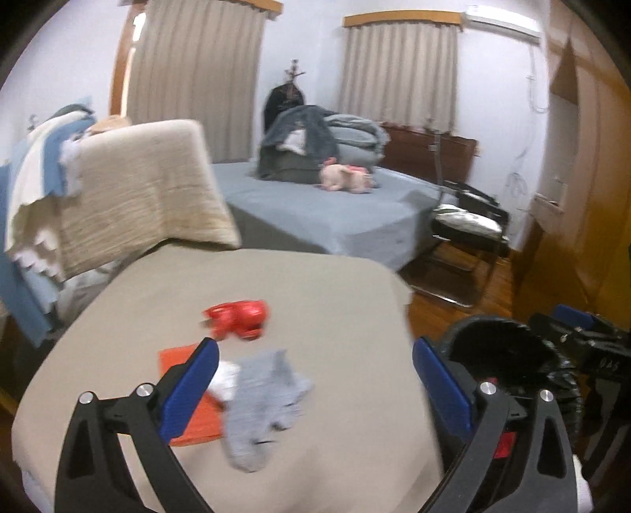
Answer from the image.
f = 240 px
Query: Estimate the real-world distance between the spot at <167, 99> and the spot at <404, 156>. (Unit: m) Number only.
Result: 2.48
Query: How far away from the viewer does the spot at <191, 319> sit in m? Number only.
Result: 0.33
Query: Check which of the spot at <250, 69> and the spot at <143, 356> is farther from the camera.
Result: spot at <250, 69>
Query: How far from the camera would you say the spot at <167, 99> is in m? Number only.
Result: 1.51
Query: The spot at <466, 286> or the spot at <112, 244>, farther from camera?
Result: spot at <466, 286>
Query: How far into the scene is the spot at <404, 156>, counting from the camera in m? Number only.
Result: 2.28
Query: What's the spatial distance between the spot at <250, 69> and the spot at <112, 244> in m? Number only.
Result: 2.68
